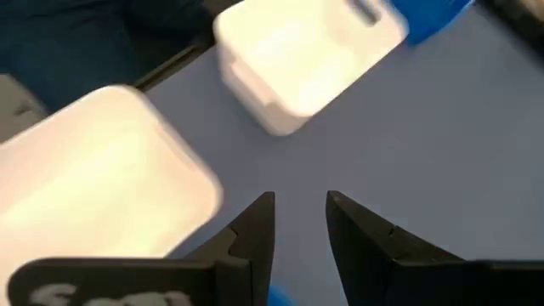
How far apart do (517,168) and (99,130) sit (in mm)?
572

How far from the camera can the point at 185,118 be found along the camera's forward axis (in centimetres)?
33.4

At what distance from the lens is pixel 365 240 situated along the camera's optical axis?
0.070 m

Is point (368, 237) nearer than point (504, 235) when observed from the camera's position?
Yes

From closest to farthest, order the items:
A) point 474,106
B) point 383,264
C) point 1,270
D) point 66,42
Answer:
point 383,264 < point 1,270 < point 66,42 < point 474,106

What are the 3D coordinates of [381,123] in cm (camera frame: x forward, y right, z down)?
(38.6, 15.2, -4.3)

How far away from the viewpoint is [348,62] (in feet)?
1.063

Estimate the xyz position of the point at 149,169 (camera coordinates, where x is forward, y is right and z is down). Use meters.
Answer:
(0.308, -0.139, 0.017)

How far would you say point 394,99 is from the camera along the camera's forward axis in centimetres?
40.3

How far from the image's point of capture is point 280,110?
28.7 cm

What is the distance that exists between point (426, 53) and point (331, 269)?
1.222ft

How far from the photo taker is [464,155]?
15.65 inches

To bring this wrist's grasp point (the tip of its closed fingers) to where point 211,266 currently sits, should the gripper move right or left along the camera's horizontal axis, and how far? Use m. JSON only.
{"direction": "left", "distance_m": 0.018}

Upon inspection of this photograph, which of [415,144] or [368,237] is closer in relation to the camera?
[368,237]

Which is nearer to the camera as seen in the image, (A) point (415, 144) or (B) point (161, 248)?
(B) point (161, 248)

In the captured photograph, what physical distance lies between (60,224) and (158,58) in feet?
0.739

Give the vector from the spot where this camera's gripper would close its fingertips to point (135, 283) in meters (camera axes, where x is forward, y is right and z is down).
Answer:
(-0.074, -0.028, -0.002)

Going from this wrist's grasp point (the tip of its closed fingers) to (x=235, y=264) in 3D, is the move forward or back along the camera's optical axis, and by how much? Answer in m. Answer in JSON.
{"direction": "back", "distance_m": 0.064}

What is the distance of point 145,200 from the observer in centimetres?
29.8

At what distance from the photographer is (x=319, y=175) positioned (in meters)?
0.345

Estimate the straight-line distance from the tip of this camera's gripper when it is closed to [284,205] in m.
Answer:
0.220

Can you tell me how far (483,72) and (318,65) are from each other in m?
0.338

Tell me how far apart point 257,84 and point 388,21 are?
0.180m

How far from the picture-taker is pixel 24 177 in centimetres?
26.9

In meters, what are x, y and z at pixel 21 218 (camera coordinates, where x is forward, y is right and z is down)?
(0.270, -0.250, 0.064)

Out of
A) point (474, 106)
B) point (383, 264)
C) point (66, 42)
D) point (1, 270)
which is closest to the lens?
point (383, 264)

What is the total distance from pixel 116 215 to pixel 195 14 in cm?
28.7
